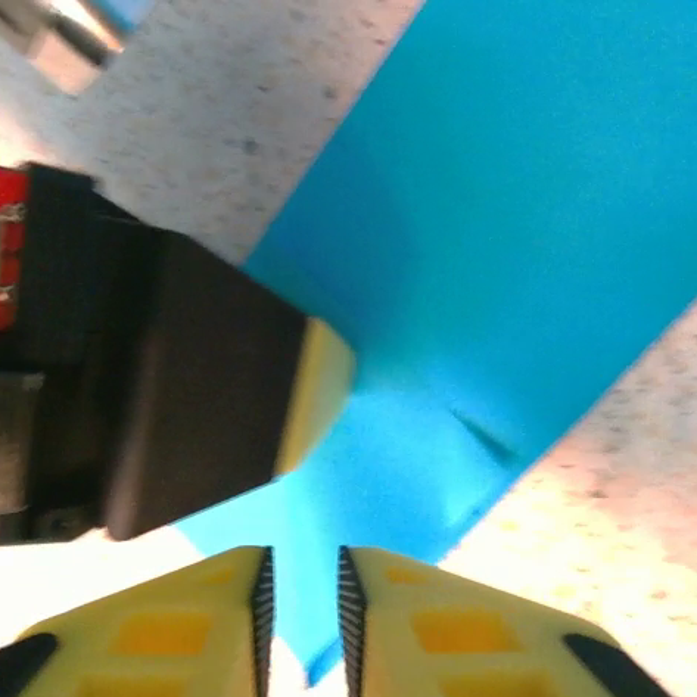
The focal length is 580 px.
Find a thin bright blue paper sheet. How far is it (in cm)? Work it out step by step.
Position in the image: (543, 176)
Opposite edges: (332, 140), (596, 397)
Size in the image = √((596 − 332)² + (397 − 140)²) = 368 px
Real size ≈ 9.4 cm
Depth = focal length × real size / size in the image = 580 × 9.4 / 368 = 14.8 cm
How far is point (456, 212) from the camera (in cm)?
14.5
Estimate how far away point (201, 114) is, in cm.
16.9
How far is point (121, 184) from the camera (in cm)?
18.1
